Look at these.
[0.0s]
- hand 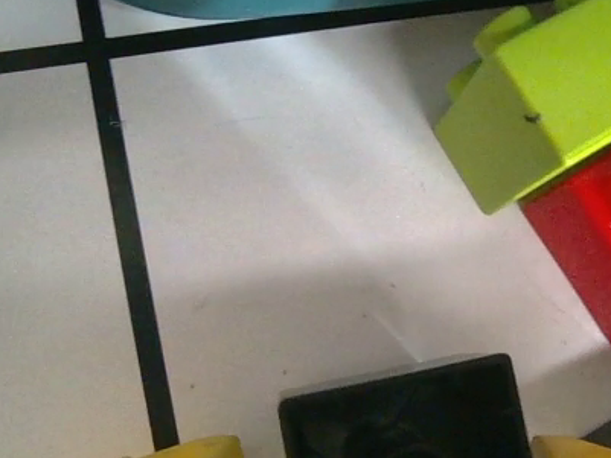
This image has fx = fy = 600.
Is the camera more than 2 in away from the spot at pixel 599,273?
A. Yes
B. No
A
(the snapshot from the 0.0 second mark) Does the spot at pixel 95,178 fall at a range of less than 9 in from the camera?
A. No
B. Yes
B
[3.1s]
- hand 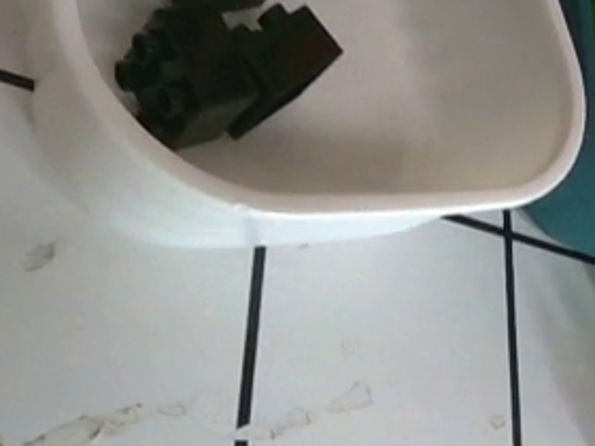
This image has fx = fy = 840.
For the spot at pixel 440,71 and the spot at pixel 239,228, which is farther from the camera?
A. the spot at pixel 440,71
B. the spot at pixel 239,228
A
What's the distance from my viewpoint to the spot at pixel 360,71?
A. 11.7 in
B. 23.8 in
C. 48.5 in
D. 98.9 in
A
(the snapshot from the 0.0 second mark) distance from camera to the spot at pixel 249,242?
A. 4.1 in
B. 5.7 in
A
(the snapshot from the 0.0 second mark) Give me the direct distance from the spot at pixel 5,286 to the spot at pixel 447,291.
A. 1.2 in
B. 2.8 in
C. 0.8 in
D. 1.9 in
B
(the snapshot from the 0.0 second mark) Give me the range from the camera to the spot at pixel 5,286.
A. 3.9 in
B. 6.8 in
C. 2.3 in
A
